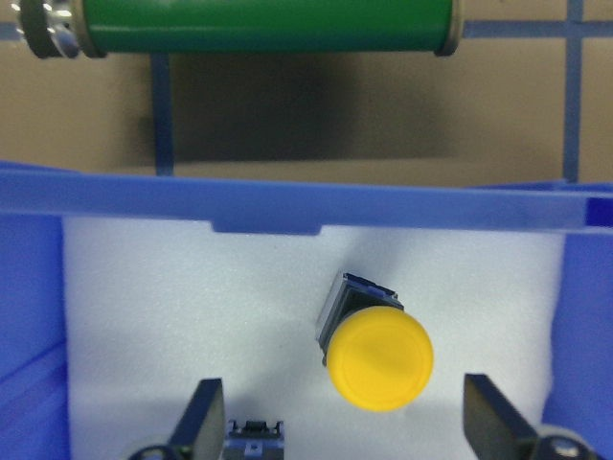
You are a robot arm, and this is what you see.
6 cm wide hole, the yellow button at pixel (x=379, y=363) pass or not
Yes
How far is the yellow button at pixel (x=379, y=363) from me, looking through this camera?
About 16.0 cm
